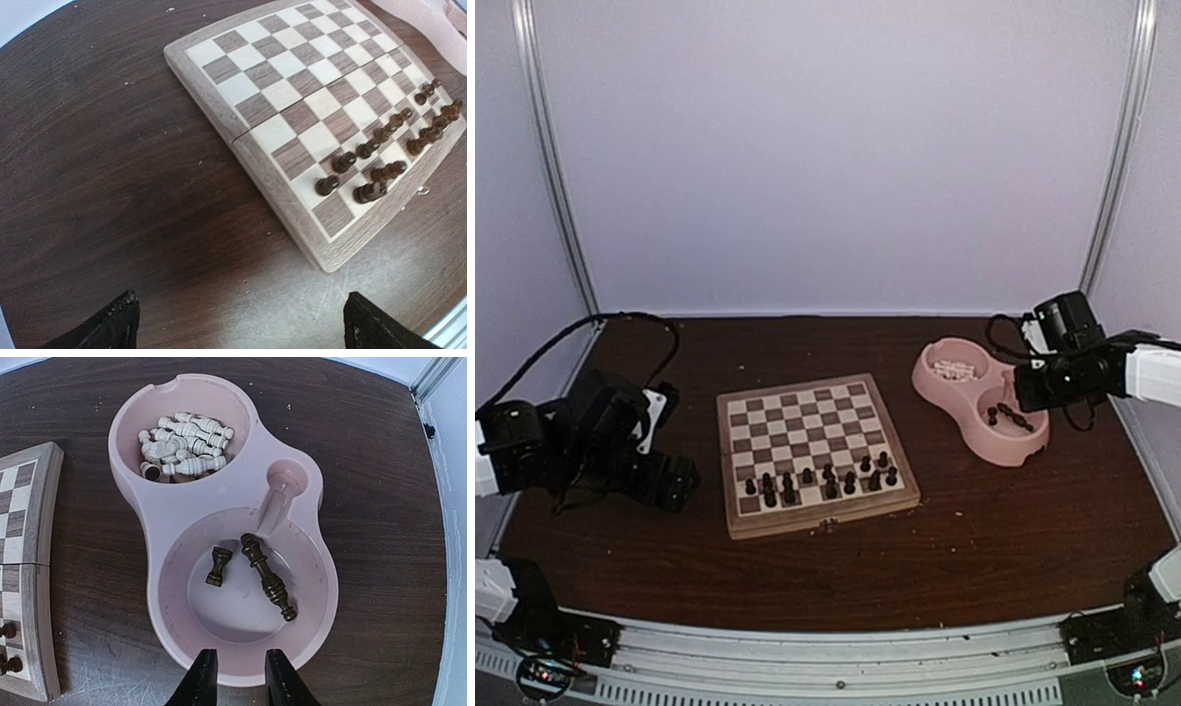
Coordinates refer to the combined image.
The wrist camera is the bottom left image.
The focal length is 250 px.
Can you tell how far the board near column 40, row 538 is from the camera in cm? Just the number.

19.7

From the camera's point of view, is the pink double bowl near column 162, row 520 more than 40 cm away? Answer yes or no.

No

Compute the norm of the vector from the board near column 40, row 538 to the pink double bowl near column 162, row 520. (in cm) Just the number.

14.8

Pixel column 328, row 481 is how far from the camera in cm? Just the number.

24.6

Along the viewing direction, how far away is pixel column 185, row 689 in cm? Just the number.

6.3

